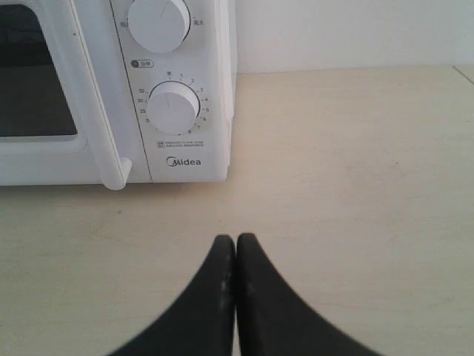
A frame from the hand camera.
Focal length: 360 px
Question: What does the dial @ (173, 105) measure across (centimetres)? Digits only.
Answer: 4.5

